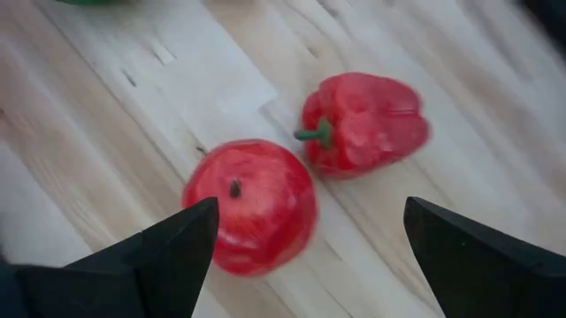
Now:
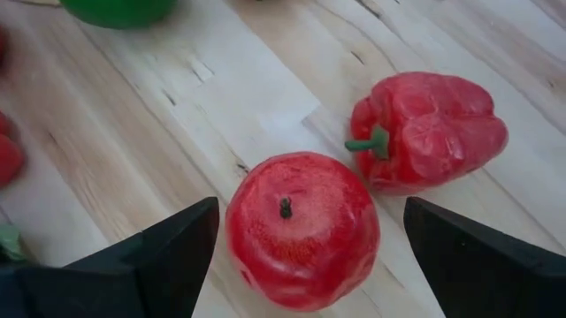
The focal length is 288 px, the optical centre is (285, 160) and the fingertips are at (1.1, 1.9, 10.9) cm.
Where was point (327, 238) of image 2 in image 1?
[270, 215]
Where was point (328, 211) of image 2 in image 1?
[272, 192]
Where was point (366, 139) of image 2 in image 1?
[313, 129]
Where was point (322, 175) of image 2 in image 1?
[269, 161]
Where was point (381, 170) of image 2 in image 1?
[325, 158]
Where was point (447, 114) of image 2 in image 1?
[379, 112]
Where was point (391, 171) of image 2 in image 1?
[332, 159]
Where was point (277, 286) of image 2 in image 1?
[226, 255]
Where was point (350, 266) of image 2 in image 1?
[289, 238]
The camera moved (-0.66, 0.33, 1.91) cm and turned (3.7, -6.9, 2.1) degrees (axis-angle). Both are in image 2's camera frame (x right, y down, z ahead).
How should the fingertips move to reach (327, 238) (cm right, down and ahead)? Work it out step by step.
Match in image 1: (270, 215)
Lens distortion: small
Without the rotation = (270, 215) rotated by (-3.7, 6.9, -2.1) degrees = (307, 235)
Disparity in x = 307 - 327 = -20 px
Pixels from centre = 307 - 285 = 22 px
Depth = (focal length · move right - pixels from centre · move ahead) / disparity = (288 · (-0.66) - 22 · 1.91) / (-20) = (-190.08 - 42.02) / (-20) = -232.1 / (-20) = 11.6 cm
Right of the camera = (x - centre x) · depth / focal length = (327 - 285) · 11.6 / 288 = 1.7 cm
Down from the camera = (y - centre y) · depth / focal length = (238 - 160) · 11.6 / 288 = 3.1 cm
Offset = (right, down, depth) - fingertips = (1.7, 3.1, 11.6) - (1.1, 1.9, 10.9) = (0.6, 1.2, 0.7) cm
If I closed now, would that point be between the fingertips? maybe
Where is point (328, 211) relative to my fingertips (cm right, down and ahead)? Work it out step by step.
Match in image 1: (272, 192)
Lens distortion: small
Without the rotation = (272, 192) rotated by (-3.7, 6.9, -2.1) degrees = (308, 211)
Disparity in x = 308 - 328 = -20 px
Pixels from centre = 308 - 285 = 23 px
Depth = (focal length · move right - pixels from centre · move ahead) / disparity = (288 · (-0.66) - 23 · 1.91) / (-20) = (-190.08 - 43.93) / (-20) = -234.01 / (-20) = 11.7 cm
Right of the camera = (x - centre x) · depth / focal length = (328 - 285) · 11.7 / 288 = 1.7 cm
Down from the camera = (y - centre y) · depth / focal length = (211 - 160) · 11.7 / 288 = 2.1 cm
Offset = (right, down, depth) - fingertips = (1.7, 2.1, 11.7) - (1.1, 1.9, 10.9) = (0.6, 0.2, 0.8) cm
If I closed now, would that point be between the fingertips? maybe
